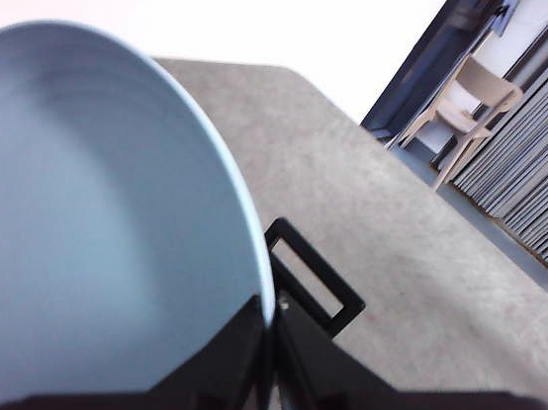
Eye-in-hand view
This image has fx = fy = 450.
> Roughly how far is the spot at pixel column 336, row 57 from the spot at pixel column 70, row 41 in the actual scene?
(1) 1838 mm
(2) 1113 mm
(2)
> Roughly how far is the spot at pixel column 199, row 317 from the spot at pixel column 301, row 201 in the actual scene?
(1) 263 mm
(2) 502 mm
(2)
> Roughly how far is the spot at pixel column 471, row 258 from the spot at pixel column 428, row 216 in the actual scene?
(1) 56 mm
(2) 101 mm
(2)
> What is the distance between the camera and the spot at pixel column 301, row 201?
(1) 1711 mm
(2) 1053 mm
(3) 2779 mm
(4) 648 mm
(4)
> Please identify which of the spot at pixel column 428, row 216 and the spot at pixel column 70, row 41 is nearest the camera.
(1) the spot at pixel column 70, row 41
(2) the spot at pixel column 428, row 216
(1)
